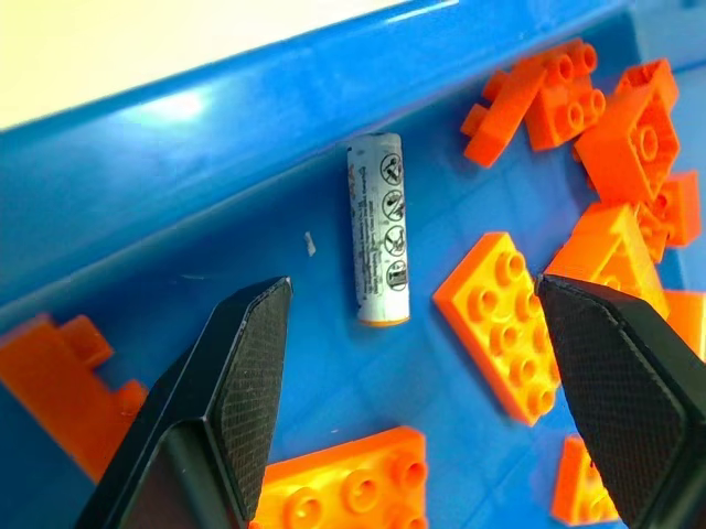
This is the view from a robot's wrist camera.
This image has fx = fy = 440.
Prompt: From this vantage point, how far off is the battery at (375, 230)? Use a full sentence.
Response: The battery at (375, 230) sits 11.0 cm from the camera.

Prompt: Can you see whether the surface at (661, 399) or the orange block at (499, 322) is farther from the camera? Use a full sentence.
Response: Of the surface at (661, 399) and the orange block at (499, 322), the one sitting further away is the orange block at (499, 322).

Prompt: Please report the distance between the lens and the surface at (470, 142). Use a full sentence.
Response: The range from the camera to the surface at (470, 142) is 13.3 cm.

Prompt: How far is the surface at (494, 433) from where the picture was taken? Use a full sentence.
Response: In camera coordinates, the surface at (494, 433) has a depth of 14.8 cm.

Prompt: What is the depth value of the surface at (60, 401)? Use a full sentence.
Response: The estimated depth of the surface at (60, 401) from the camera is 7.3 cm.

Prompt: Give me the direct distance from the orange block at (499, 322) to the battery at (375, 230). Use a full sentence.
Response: The actual distance between the orange block at (499, 322) and the battery at (375, 230) is close to 5.2 cm.

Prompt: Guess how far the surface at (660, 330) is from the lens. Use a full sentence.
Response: Looking through the camera, the surface at (660, 330) is about 6.8 cm away.

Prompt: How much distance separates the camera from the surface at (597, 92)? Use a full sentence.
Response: The distance from the camera to the surface at (597, 92) is 14.7 cm.

